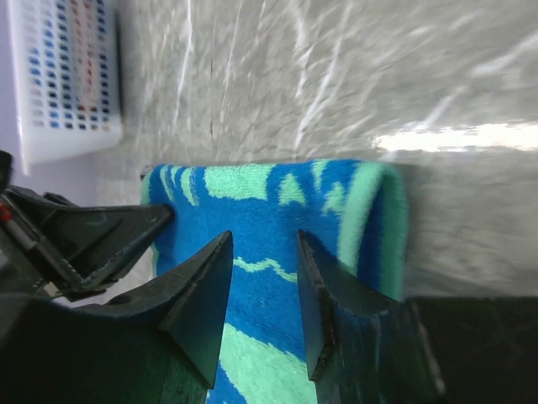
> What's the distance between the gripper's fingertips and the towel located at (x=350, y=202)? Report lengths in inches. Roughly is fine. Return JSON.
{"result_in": 2}
